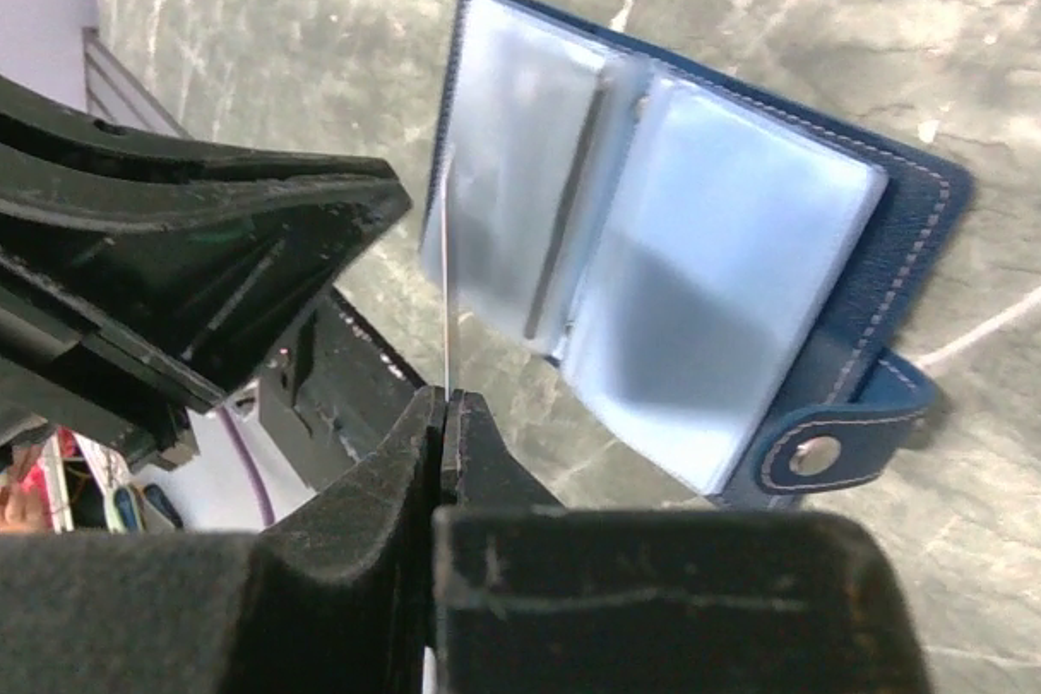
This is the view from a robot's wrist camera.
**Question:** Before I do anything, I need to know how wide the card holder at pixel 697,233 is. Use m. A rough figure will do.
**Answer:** 0.10 m

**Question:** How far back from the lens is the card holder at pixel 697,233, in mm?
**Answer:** 181 mm

